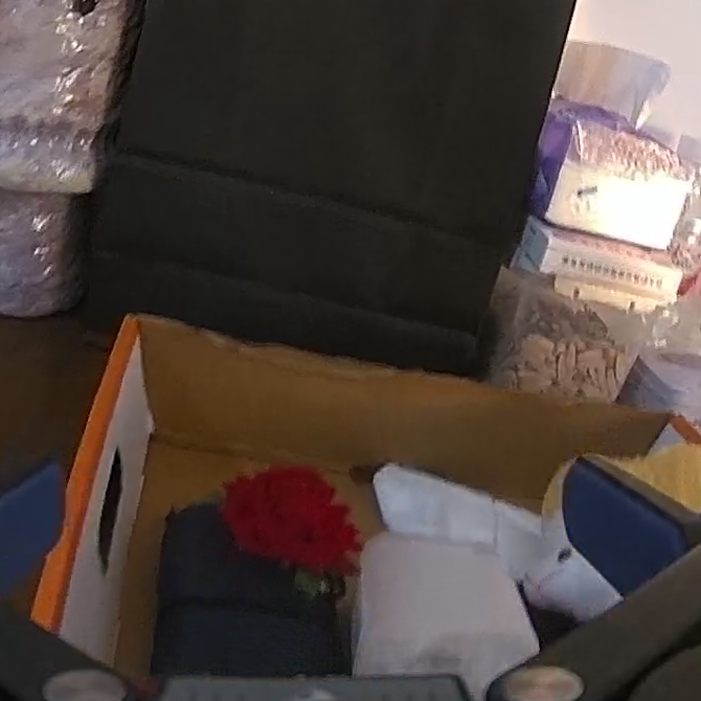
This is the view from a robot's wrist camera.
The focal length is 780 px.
Question: From the viewpoint of someone standing in front of the camera but facing toward the lens, on which side, right or left, does the red fabric rose at (289,518) sit relative to the yellow-and-white plush toy at (687,472)?
Answer: Right.

Question: Looking through the back of a transparency of this image, is the yellow-and-white plush toy at (687,472) on the right or left of the white packet at (442,603)?
Answer: Left.

Question: Which edge should a side-to-side scan start from, right or left, if the white packet at (442,603) is meant to come after the red fabric rose at (289,518)?
Answer: Left.

